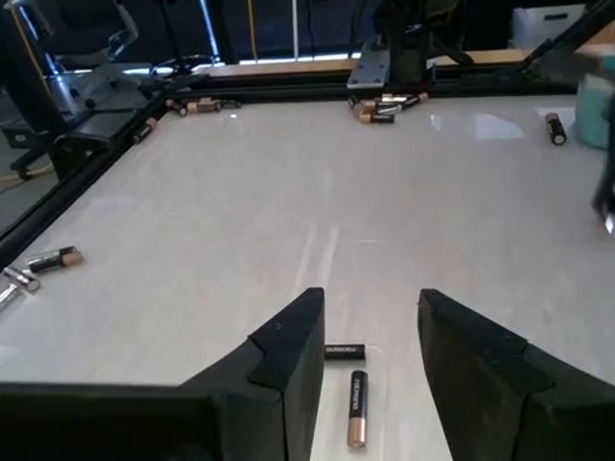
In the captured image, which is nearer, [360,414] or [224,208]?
[360,414]

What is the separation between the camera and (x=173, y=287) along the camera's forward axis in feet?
1.14

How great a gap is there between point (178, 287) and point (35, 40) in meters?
3.71

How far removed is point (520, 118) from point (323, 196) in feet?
0.85

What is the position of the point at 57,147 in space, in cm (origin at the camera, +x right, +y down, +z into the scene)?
(-32.0, -10.6, 53.8)

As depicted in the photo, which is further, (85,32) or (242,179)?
(85,32)

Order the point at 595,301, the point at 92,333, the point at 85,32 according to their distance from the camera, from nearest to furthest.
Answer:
the point at 595,301 < the point at 92,333 < the point at 85,32

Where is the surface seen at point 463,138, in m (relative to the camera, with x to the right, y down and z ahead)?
(0.174, -0.102, 0.458)

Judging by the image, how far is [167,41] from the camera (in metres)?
3.17

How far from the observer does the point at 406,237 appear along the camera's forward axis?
35.3 cm

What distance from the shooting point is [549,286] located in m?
0.29

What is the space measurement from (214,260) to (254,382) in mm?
315

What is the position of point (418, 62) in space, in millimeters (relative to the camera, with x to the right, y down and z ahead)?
(144, -218, 534)

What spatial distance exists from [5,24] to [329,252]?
2134mm

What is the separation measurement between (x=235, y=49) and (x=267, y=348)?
254.9cm

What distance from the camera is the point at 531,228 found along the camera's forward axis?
1.112ft

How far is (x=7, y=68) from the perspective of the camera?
186.4 centimetres

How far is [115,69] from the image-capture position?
3.40 m

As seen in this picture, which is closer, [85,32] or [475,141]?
[475,141]

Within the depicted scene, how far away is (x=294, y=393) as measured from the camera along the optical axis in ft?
0.22

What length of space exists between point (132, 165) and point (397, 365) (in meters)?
0.41

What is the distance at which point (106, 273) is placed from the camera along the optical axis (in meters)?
0.37

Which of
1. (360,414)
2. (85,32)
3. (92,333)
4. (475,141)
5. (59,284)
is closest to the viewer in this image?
(360,414)
